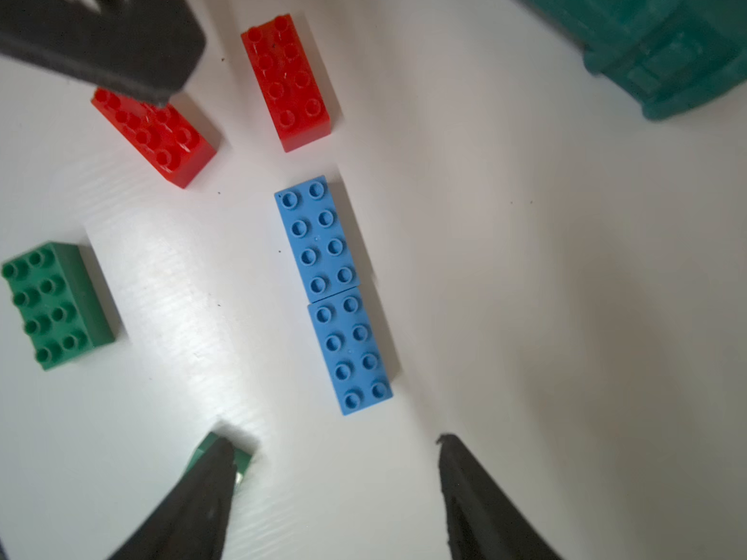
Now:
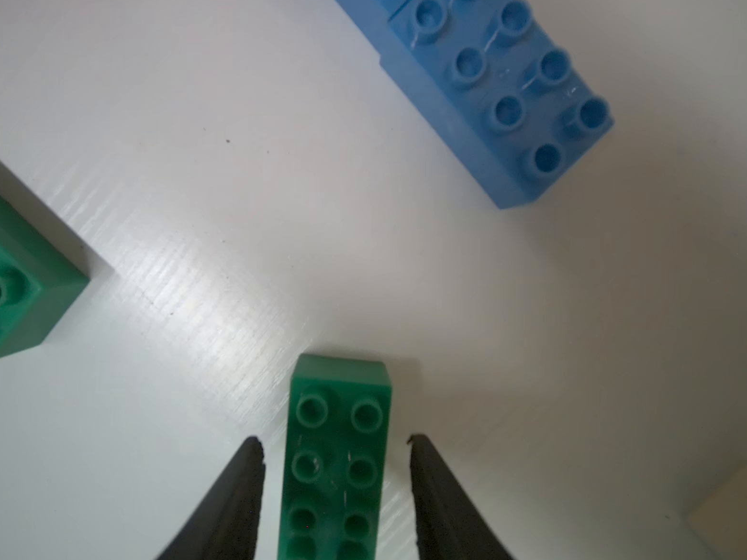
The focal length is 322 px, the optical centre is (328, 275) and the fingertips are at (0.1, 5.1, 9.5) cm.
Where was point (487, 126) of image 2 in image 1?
[333, 374]
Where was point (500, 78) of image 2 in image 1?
[348, 352]
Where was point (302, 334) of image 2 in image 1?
[230, 408]
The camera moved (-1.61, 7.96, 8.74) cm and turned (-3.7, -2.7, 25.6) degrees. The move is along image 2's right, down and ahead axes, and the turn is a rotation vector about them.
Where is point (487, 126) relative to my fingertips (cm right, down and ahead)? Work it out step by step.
In image 1: (333, 374)
Lens distortion: small, but non-square pixels can throw off triangulation
Depth ≈ 9.1 cm
Right of the camera ≈ 4.5 cm
Down from the camera ≈ -4.0 cm
From the fingertips = (right, down, depth) - fingertips = (4.5, -4.0, 9.1) - (0.1, 5.1, 9.5) = (4.4, -9.1, -0.4) cm
Is that point where the fingertips would close? no
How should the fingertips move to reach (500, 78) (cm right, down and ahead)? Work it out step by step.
In image 1: (348, 352)
Lens distortion: small, but non-square pixels can throw off triangulation
Depth ≈ 9.1 cm
Right of the camera ≈ 4.8 cm
Down from the camera ≈ -5.2 cm
From the fingertips = (right, down, depth) - fingertips = (4.8, -5.2, 9.1) - (0.1, 5.1, 9.5) = (4.7, -10.3, -0.4) cm
Is that point where the fingertips would close? no
